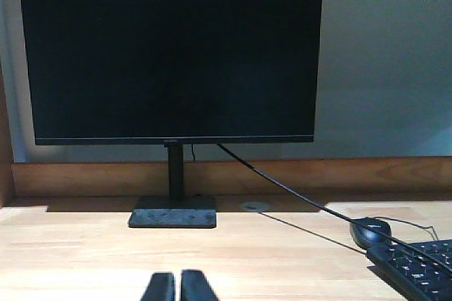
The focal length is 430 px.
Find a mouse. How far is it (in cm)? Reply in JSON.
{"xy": [371, 231], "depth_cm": 73.2}
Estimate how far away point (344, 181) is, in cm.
101.3
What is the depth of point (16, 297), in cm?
59.9
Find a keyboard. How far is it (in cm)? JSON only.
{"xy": [422, 275], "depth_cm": 59.2}
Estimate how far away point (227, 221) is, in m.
0.85
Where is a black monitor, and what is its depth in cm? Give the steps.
Location: (170, 70)
Opposite edges: (32, 113), (315, 113)
Size in pixels = 315 − 32 = 283 px
True size ≈ 54.0 cm
Distance from the camera = focal length × true size ÷ size in pixels = 430 × 54.0 ÷ 283 = 82.0 cm
